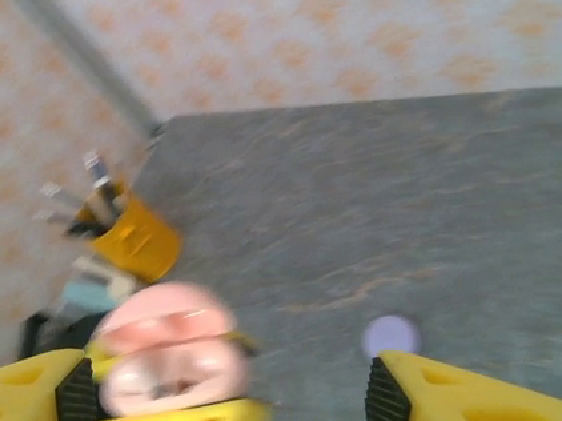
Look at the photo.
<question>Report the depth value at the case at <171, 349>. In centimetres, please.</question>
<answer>18.5 cm.</answer>
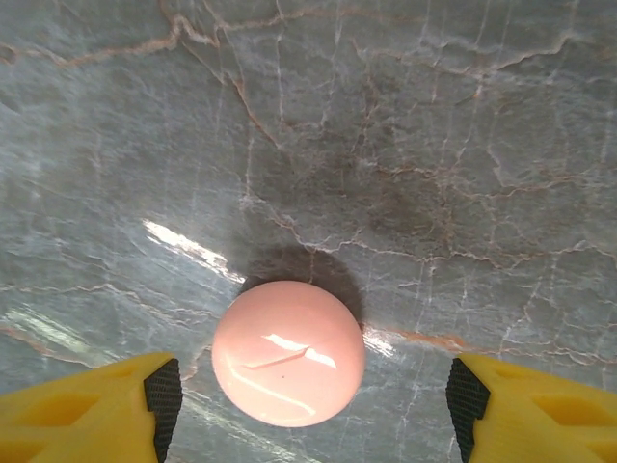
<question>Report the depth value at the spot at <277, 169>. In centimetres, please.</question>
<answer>11.7 cm.</answer>
